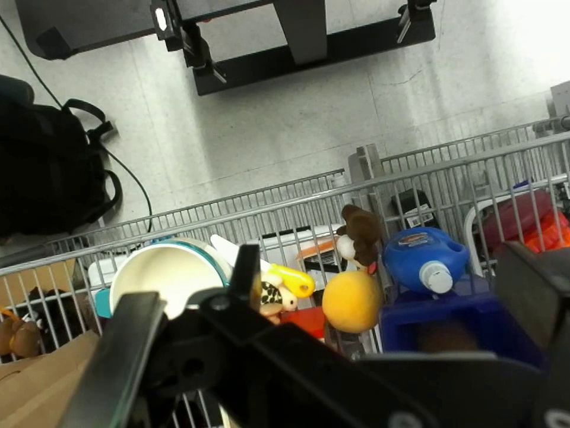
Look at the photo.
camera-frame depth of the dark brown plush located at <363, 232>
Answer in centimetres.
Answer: roughly 44.8 cm
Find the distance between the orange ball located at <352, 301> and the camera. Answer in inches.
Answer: roughly 17.1 in
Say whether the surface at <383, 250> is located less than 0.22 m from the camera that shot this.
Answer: nope
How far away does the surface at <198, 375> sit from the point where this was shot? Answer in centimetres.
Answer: roughly 11.6 cm
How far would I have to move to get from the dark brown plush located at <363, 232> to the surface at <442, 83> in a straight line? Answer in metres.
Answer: roughly 0.839 m
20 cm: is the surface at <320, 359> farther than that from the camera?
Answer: nope
